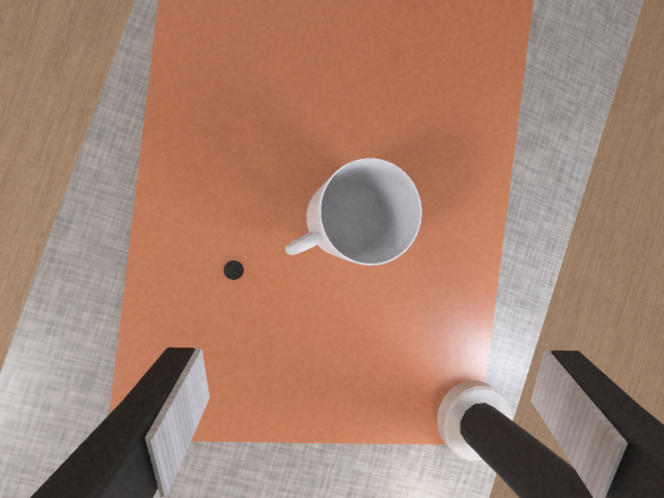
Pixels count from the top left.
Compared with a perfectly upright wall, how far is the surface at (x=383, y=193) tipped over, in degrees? 1°.
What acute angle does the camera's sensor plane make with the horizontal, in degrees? 11°.
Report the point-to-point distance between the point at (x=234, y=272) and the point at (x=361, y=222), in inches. 5.8 inches.
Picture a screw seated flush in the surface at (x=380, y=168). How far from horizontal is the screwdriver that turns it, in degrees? 1°.
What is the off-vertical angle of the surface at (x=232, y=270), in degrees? 90°.
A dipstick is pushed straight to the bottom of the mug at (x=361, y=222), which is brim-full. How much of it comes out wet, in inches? 3.8 inches.
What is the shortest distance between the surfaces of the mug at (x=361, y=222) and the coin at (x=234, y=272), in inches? 2.3 inches.
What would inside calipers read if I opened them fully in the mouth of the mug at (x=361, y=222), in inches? 3.5 inches.
